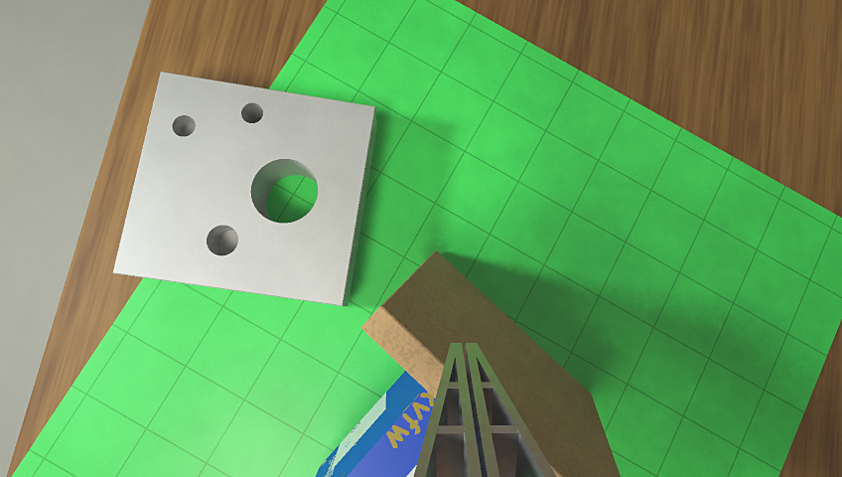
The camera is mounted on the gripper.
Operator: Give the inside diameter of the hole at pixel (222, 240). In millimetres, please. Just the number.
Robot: 16
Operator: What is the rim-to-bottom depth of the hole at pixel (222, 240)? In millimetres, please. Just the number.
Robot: 16
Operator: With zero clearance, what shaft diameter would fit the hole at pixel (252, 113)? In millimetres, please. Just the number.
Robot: 11
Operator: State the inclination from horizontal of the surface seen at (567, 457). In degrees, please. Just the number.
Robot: 69
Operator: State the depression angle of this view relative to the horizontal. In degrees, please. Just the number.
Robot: 81
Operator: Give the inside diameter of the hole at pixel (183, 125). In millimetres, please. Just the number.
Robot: 12
